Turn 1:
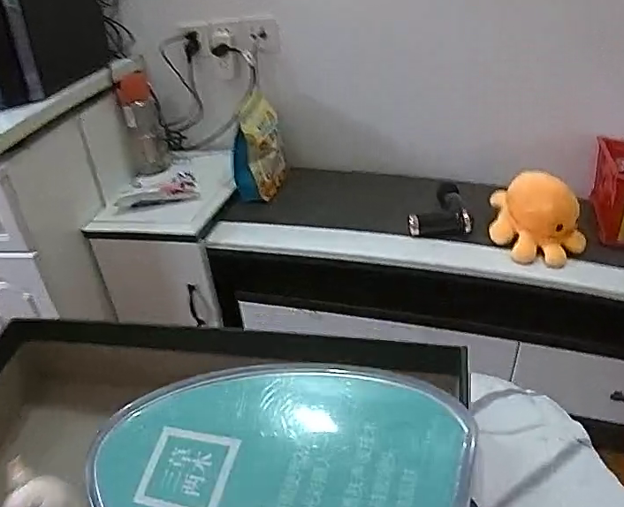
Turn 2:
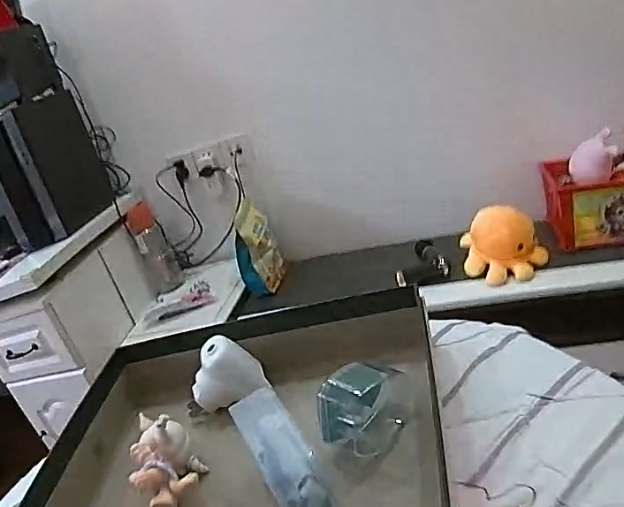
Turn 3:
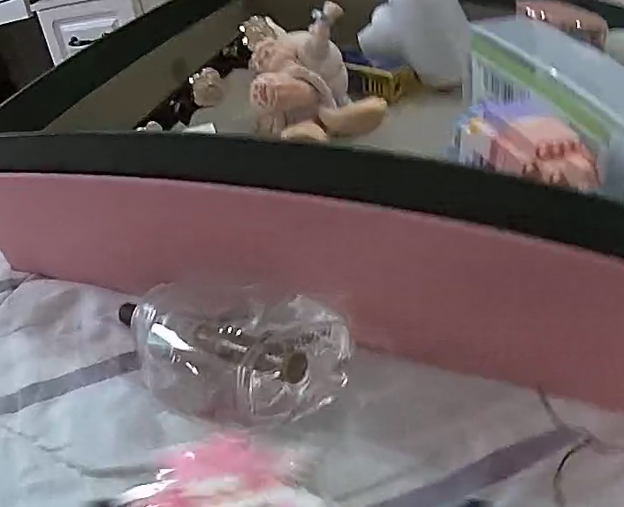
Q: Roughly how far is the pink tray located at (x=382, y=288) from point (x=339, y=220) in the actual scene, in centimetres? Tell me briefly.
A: Around 2.0 cm.
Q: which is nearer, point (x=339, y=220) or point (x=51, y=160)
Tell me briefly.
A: Point (x=339, y=220), I think.
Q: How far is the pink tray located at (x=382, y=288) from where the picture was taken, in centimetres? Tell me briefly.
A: Roughly 12.8 cm.
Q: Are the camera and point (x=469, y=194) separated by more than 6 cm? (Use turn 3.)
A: yes
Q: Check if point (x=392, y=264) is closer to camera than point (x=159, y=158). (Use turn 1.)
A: yes
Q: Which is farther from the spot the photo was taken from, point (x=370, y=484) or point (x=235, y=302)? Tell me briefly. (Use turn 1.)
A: That would be point (x=235, y=302).
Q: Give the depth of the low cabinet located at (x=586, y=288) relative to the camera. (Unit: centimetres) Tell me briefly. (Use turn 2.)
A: Estimated at 101.9 cm.
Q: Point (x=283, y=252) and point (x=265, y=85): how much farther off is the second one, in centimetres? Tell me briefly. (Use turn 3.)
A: 5.4 cm.
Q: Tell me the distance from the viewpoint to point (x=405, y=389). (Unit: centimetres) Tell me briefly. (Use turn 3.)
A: Its depth is about 13.3 cm.
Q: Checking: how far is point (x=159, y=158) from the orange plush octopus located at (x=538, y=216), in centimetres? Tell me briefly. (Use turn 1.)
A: Just about 88.4 cm.
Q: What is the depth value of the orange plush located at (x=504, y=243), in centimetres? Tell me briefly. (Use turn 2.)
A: Approximately 111.0 cm.
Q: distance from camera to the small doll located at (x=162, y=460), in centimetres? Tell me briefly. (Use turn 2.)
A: Approximately 33.7 cm.
